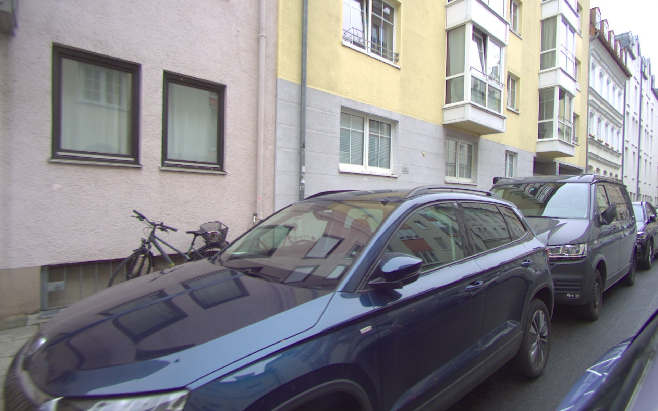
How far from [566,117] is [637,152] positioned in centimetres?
2167

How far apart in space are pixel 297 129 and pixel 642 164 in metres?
37.4

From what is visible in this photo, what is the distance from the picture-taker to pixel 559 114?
526 inches

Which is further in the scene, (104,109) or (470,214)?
(104,109)

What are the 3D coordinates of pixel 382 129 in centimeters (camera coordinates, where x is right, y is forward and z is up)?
(135, 797, 162)

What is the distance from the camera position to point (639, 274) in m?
6.55

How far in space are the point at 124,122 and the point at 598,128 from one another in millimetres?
24462

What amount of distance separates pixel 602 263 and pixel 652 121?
4151cm

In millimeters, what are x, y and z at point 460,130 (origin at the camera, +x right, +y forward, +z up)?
(3952, 9882, 1992)

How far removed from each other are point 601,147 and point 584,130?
163 inches

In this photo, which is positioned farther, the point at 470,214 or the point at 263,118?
the point at 263,118

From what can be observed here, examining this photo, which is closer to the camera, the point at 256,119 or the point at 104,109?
the point at 104,109

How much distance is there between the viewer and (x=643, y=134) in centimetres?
3009

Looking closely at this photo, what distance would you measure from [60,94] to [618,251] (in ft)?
26.2

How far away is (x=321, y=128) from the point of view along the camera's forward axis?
6559 mm

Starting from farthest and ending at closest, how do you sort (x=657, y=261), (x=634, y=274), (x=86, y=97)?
(x=657, y=261) → (x=634, y=274) → (x=86, y=97)

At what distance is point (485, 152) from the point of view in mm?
10922

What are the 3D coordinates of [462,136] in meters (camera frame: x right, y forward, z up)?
(4.08, 10.06, 1.87)

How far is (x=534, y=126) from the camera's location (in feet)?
44.0

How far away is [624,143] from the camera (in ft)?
81.8

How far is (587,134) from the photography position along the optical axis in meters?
18.3

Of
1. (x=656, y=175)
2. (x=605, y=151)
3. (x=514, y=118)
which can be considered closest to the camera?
(x=514, y=118)

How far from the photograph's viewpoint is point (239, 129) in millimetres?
5502
